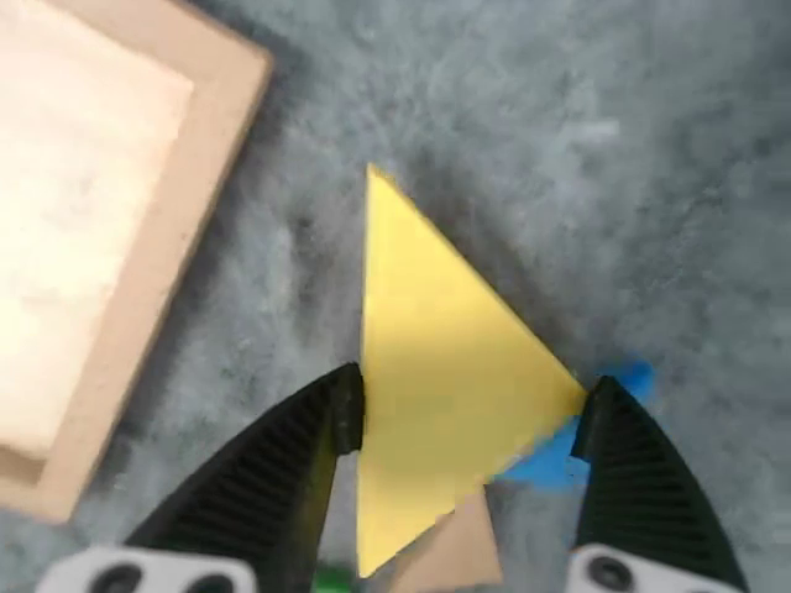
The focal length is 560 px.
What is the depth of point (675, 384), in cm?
13.9
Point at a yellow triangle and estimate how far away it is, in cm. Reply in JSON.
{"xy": [465, 388], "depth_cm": 11.6}
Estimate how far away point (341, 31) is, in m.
0.105
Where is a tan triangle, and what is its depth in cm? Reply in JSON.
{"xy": [457, 556], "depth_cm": 15.2}
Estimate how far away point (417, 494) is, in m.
0.126
